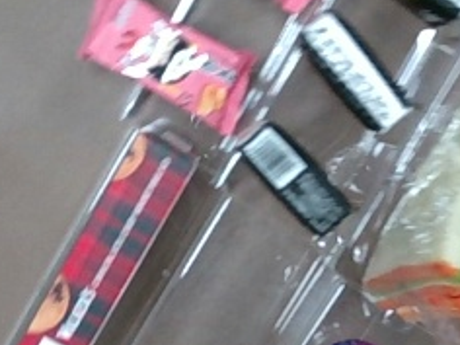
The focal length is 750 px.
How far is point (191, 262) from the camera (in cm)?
57.1
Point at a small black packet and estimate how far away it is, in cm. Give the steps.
Location: (275, 158)
Endpoints: (256, 135), (336, 223)
Apparent size = sqrt((336 - 256)^2 + (223 - 135)^2) = 119 px
Physical size ≈ 6.9 cm
Distance from the camera = focal length * physical size / apparent size = 750 * 6.9 / 119 = 43.5 cm
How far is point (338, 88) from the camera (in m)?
0.429
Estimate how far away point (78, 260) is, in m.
0.471
